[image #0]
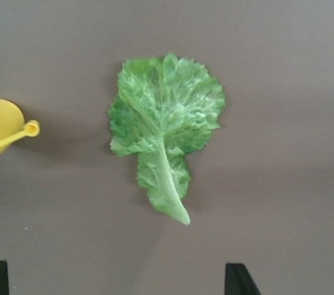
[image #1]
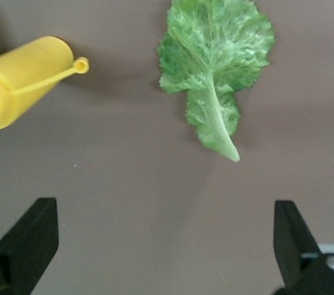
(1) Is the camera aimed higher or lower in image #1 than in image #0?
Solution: lower
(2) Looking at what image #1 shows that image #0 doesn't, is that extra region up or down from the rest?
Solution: down
